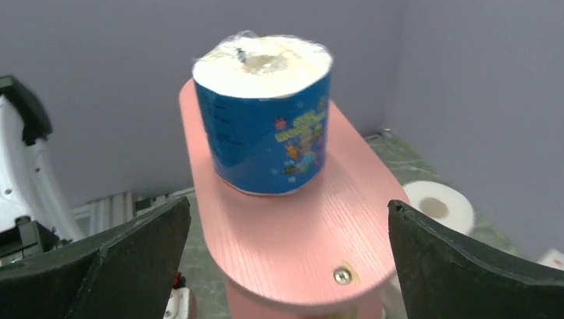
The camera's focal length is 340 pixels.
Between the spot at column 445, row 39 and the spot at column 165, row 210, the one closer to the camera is the spot at column 165, row 210.
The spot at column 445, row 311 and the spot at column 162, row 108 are 71.3 centimetres apart.
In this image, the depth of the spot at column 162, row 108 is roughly 72.0 centimetres.
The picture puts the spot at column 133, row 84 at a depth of 67.1 centimetres.
